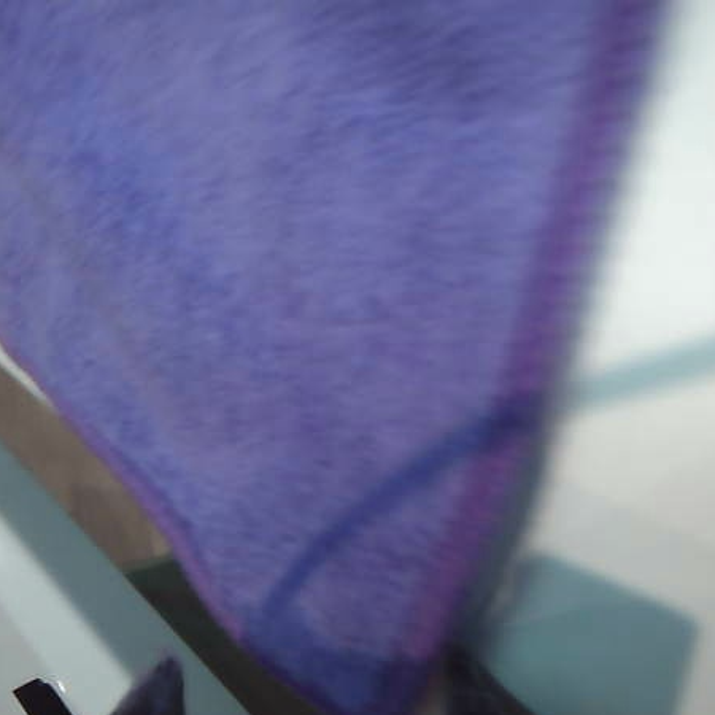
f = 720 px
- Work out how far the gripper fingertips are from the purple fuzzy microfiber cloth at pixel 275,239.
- 60mm
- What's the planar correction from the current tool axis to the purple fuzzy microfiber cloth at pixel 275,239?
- 8mm to the left, then 43mm up
